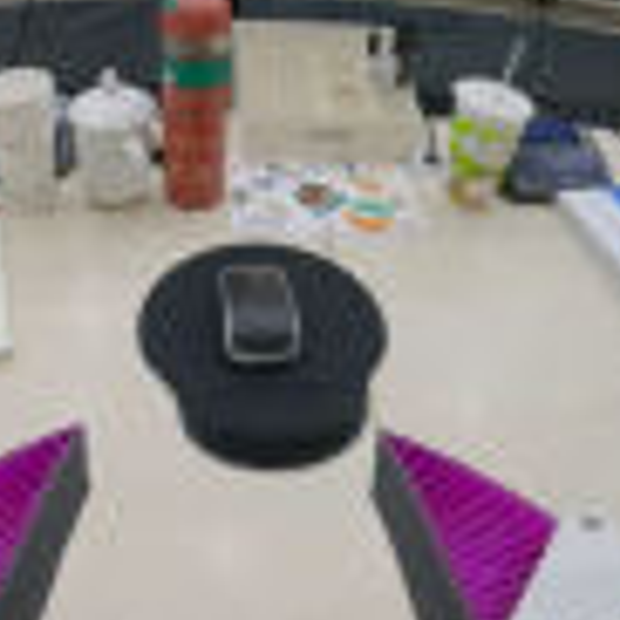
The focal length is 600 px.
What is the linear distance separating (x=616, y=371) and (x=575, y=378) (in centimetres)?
5.2

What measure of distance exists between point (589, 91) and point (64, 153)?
2.697 meters

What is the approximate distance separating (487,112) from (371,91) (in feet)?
0.615

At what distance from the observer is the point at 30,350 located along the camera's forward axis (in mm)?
457

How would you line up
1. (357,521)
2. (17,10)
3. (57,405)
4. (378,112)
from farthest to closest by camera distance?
1. (17,10)
2. (378,112)
3. (57,405)
4. (357,521)

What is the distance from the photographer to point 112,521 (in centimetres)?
37.1

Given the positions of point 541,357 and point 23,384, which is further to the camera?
point 541,357

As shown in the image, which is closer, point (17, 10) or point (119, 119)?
point (119, 119)

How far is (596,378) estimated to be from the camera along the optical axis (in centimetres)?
51.1

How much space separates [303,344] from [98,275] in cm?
20.1

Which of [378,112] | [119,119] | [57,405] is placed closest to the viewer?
[57,405]

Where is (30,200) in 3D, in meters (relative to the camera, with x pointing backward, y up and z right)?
(-0.564, 0.108, -0.289)

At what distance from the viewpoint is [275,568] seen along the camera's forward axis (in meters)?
0.366

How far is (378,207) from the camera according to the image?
0.655 metres

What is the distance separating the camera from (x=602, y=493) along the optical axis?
425mm

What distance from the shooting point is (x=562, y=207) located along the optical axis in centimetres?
68.5

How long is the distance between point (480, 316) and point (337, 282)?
14.1 centimetres

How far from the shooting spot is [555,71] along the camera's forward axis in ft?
8.094

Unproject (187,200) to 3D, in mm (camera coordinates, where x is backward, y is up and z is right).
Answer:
(-604, 112, -127)

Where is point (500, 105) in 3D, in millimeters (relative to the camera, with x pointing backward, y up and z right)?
(-583, 207, 207)

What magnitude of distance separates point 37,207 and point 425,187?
1.457 ft

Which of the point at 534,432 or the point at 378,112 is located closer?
the point at 534,432

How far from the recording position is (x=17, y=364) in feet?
1.461
